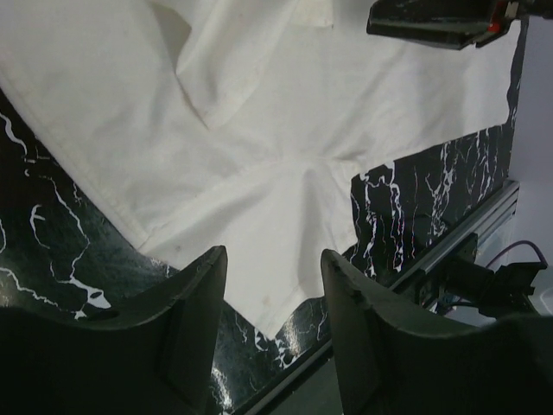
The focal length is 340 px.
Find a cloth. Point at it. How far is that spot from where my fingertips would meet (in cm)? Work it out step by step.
Where the fingertips would meet: at (273, 254), depth ~ 14.9 cm
Cloth: at (344, 101), depth ~ 32.6 cm
Ahead = object depth - fingertip depth = 32.6 - 14.9 = 17.7 cm
Right of the fingertips ~ 6.6 cm
Down from the fingertips ~ -12.5 cm
Total distance = sqrt(ahead**2 + right**2 + down**2) = sqrt(17.7**2 + 6.6**2 + (-12.5)**2) = 22.7 cm
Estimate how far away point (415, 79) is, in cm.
39.0
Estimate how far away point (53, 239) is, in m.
0.204
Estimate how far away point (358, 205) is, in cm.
38.7
